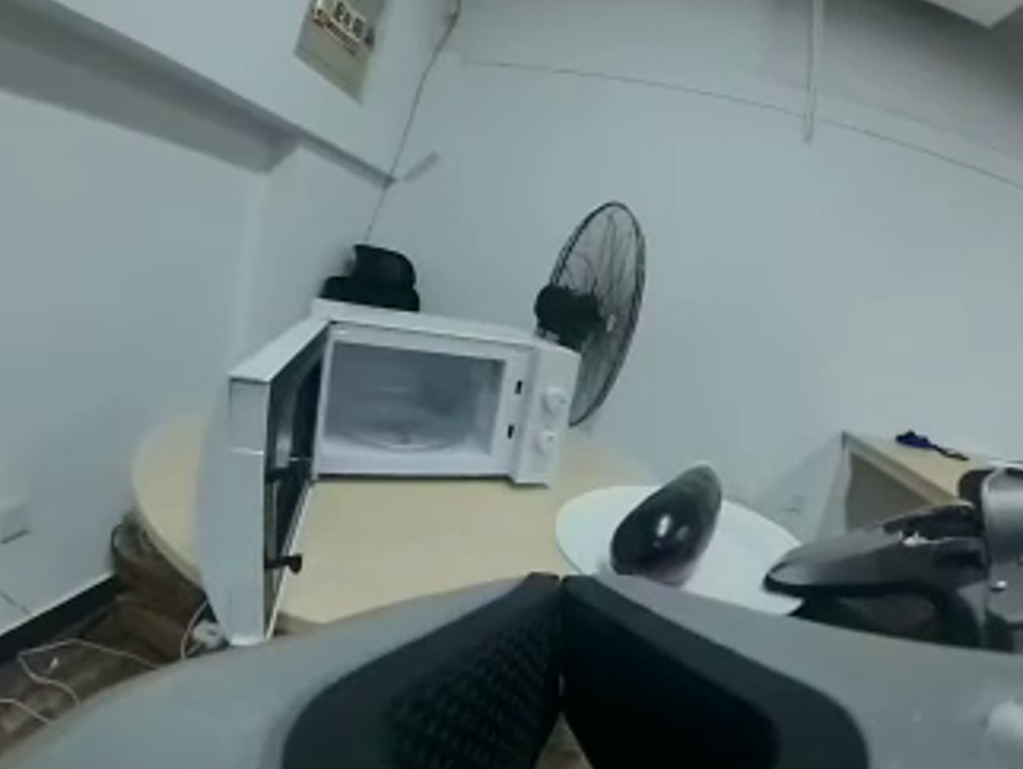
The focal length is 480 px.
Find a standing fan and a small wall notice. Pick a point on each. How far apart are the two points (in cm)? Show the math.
Standing fan: at (595, 287), depth: about 168.4 cm
Small wall notice: at (351, 7), depth: about 142.8 cm
Difference in the image plane: about 132.3 cm
Depth difference = 168.4 - 142.8 = 25.6 cm
Distance = sqrt(difference in the image plane^2 + depth difference^2) = sqrt(132.3^2 + 25.6^2) = 134.8 cm
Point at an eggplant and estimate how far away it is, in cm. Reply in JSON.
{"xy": [668, 529], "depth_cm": 23.0}
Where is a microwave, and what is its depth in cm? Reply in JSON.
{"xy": [414, 401], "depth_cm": 98.6}
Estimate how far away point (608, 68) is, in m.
2.011
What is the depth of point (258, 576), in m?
0.321
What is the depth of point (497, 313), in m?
2.131
